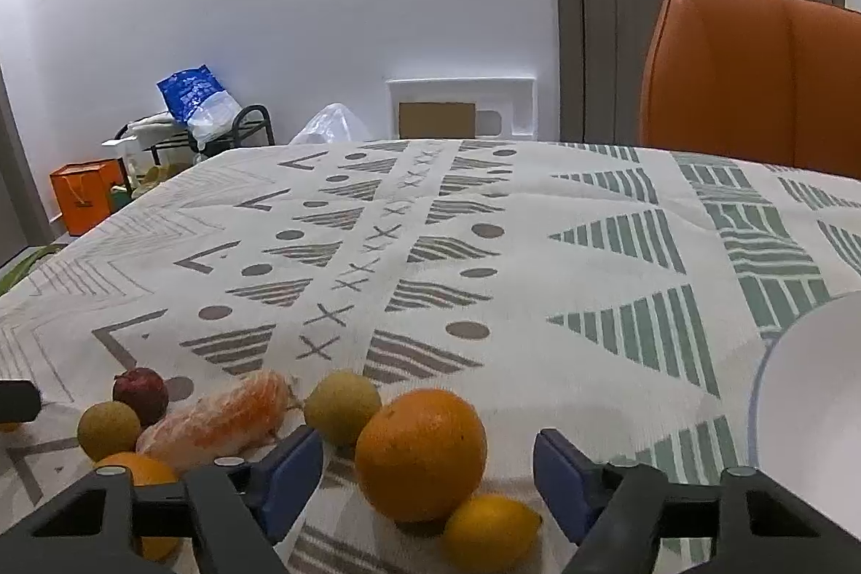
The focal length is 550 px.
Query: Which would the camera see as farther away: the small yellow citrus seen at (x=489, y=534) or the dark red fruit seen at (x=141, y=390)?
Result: the dark red fruit
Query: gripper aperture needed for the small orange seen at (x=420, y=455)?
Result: 1.7 inches
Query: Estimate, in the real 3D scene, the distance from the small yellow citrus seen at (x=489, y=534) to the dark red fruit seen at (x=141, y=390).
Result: 6.1 inches
